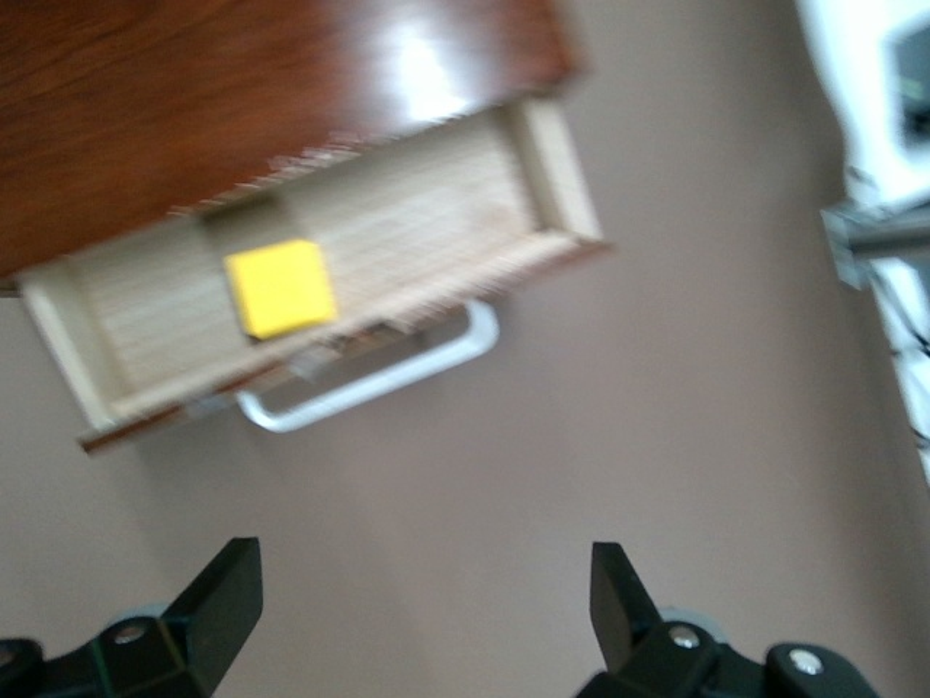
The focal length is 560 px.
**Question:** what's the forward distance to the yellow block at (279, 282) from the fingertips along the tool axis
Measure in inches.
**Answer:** 7.0

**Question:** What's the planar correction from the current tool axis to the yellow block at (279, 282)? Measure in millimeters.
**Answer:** 99 to the left and 80 up

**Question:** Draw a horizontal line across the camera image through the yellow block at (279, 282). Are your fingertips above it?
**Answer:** no

